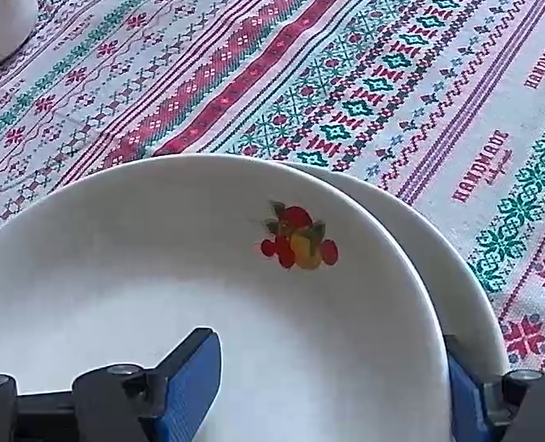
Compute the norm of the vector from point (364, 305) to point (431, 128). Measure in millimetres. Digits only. 134
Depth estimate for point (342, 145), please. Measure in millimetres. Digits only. 265
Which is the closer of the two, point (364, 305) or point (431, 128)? point (364, 305)
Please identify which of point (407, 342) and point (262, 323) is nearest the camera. point (407, 342)
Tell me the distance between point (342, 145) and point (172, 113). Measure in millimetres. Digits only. 103
